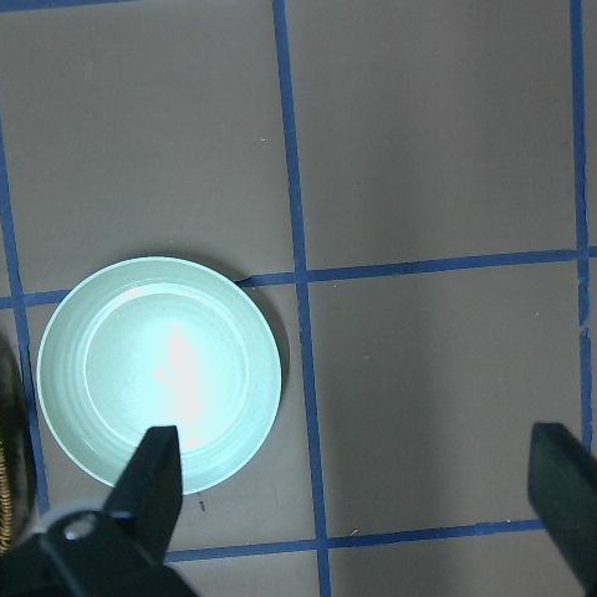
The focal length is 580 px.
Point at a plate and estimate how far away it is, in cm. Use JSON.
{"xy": [157, 341], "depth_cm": 48.7}
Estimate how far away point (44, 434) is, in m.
0.50
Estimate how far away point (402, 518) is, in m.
0.51
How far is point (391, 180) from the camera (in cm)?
48.1
